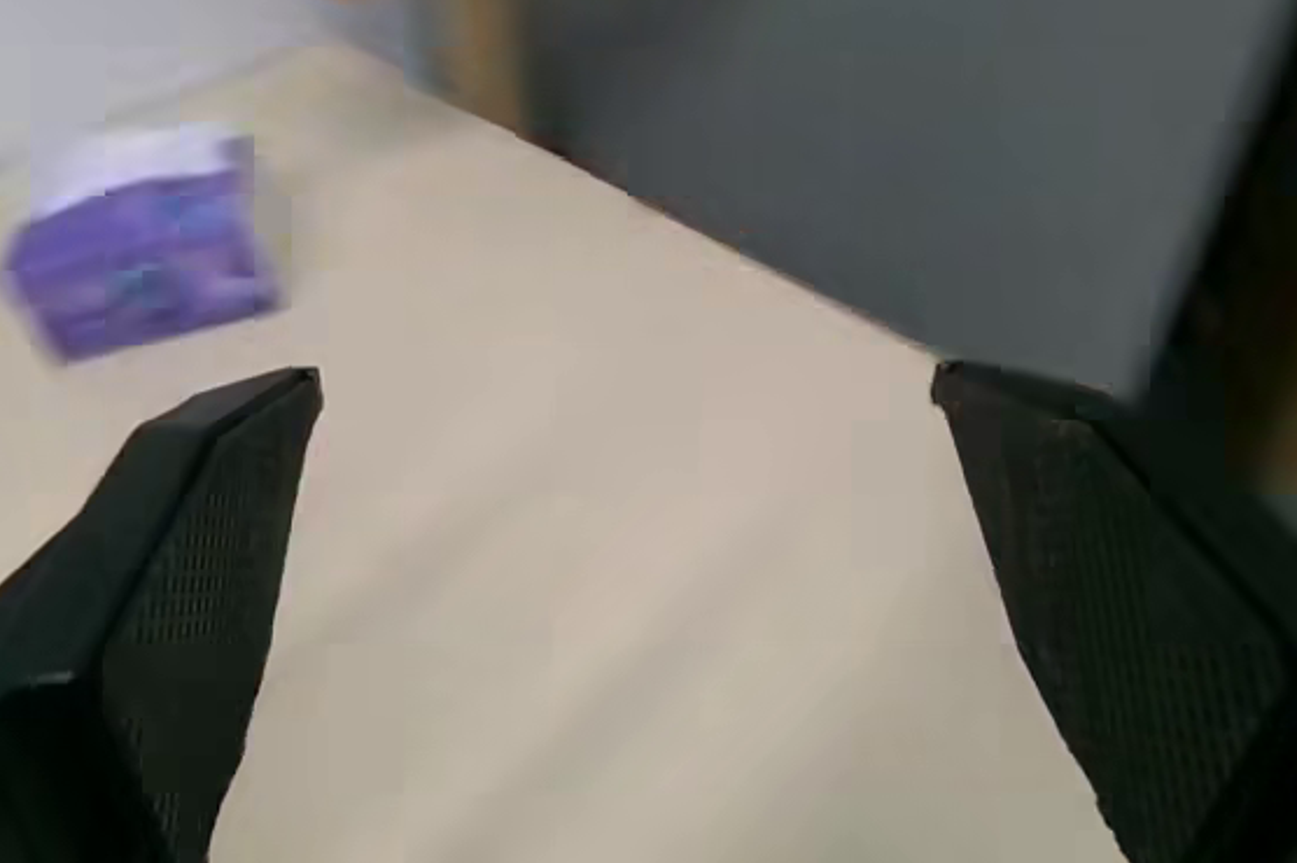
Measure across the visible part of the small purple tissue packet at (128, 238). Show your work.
Physical size ≈ 12.1 cm
Opposite edges: (2, 269), (254, 208)
Size in pixels = √((254 − 2)² + (269 − 208)²) = 259 px
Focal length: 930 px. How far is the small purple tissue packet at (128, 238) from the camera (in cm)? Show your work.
Depth = focal length × physical size / size in pixels = 930 × 12.1 / 259 = 43.4 cm
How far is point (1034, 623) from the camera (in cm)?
8.5
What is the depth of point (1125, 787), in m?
0.072
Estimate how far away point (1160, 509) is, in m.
0.068
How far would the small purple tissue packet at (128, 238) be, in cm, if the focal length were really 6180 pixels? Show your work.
Depth = focal length × physical size / size in pixels = 6180 × 12.1 / 259 = 288.7 cm
